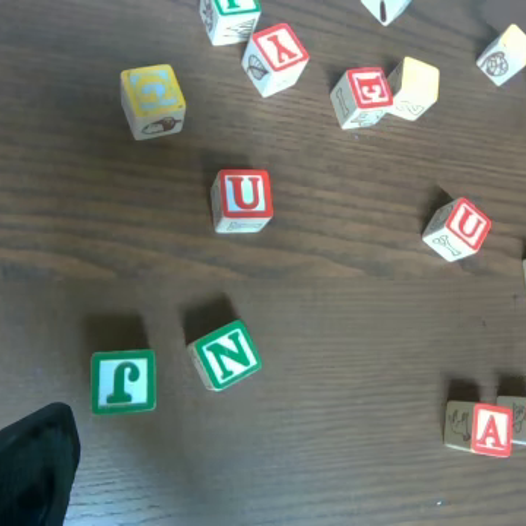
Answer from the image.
Operator: Relative to the red-edged block at [493, 421], does the gripper go toward or away from it when sliding slightly right in the camera's view?
Robot: Toward.
Operator: Someone directly behind the camera, looking where it looks, wants to face the red-edged block at [493, 421]. Should they turn left or right?
Robot: Right.
Operator: Raising the minimum range of a depth filter until one of the cube at [506, 57] or the green block at [227, 357] is dropped, which goes first?
Robot: The green block.
Operator: A point one quarter of the way from the green block at [227, 357] toward the cube at [506, 57] lies on which side of the green block at [227, 357], left or right?
Robot: Right.
Operator: Which way does the green block at [227, 357] slide in the picture if it's pulled toward the cube at [506, 57], left or right?
Robot: Right.
Operator: After a quarter turn clockwise of the image, which of the cube at [506, 57] or the red-edged block at [493, 421] lies closer to the left edge?
Robot: The red-edged block.
